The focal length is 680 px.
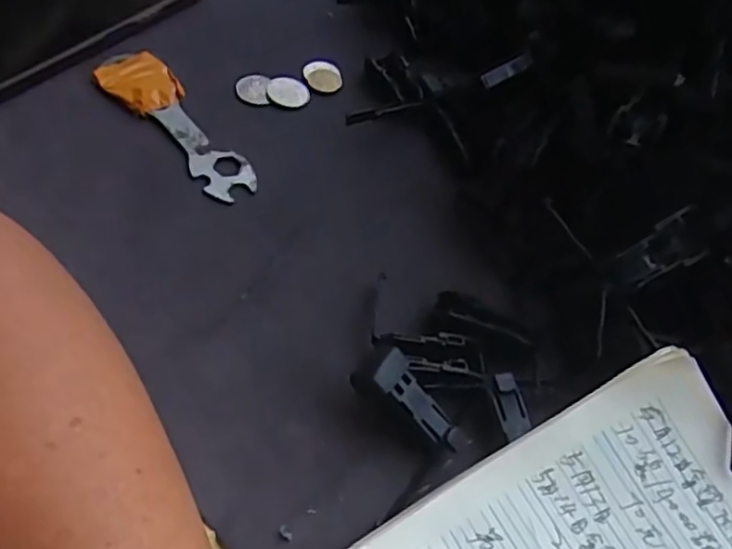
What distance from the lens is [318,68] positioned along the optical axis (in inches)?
16.00

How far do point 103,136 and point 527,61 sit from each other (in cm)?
21.6

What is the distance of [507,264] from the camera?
1.055ft

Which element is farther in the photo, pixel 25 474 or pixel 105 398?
pixel 105 398

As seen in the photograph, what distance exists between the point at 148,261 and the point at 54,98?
0.397 ft

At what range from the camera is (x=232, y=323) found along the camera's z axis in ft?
0.980

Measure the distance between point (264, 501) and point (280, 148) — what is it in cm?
19.2

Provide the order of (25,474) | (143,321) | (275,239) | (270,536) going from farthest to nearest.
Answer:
(275,239) > (143,321) > (270,536) > (25,474)

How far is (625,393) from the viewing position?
26.0cm

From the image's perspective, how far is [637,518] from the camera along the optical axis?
0.251 meters

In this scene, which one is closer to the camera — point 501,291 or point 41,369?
point 41,369

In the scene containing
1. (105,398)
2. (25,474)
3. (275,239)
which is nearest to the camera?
(25,474)

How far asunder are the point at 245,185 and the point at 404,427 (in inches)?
5.78

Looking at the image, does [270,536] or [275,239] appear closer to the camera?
[270,536]

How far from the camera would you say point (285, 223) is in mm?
333

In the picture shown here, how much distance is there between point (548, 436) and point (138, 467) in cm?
14.6

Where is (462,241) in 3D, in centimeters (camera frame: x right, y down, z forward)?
(4.6, -1.6, 33.4)

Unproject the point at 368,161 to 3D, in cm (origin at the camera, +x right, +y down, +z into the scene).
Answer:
(0.1, -6.0, 36.3)

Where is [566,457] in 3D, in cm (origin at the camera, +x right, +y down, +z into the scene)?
(7.3, 6.7, 25.3)

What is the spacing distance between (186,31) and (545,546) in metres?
0.357

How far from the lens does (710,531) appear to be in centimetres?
25.2

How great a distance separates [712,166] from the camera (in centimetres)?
28.7

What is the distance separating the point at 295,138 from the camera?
373 mm
